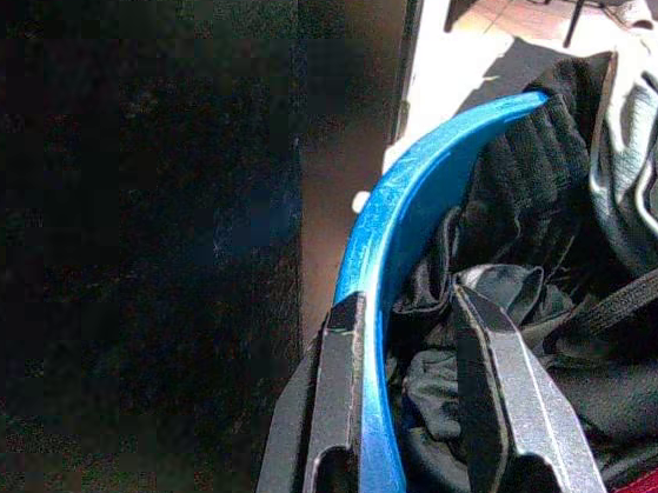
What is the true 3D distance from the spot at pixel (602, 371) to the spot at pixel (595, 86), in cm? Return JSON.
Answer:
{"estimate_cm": 13.6}
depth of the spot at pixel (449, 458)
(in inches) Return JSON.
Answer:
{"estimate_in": 6.2}
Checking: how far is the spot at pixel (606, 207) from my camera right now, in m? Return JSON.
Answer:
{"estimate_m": 0.205}
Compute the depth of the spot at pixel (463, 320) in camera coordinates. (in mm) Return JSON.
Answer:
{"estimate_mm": 100}
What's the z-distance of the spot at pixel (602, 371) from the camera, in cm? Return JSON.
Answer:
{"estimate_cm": 16.2}
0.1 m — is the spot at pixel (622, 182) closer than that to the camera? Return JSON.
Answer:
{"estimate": false}
